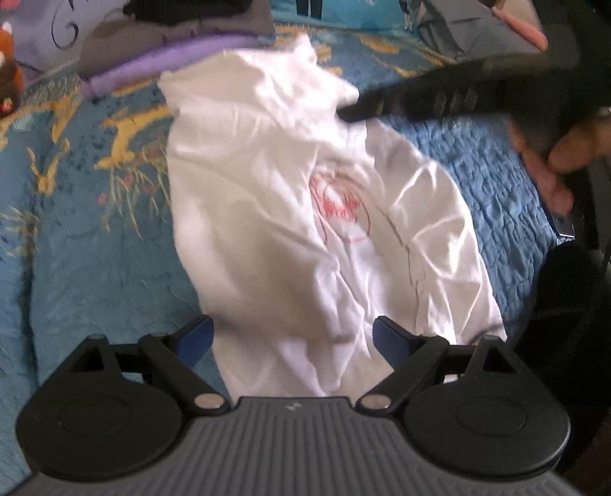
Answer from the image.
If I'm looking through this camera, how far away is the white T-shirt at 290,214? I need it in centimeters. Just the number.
18.7

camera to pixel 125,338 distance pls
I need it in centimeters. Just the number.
17.2

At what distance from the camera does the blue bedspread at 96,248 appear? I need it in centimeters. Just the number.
19.9

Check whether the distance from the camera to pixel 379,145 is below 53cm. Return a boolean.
true

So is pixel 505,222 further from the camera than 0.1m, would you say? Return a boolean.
true

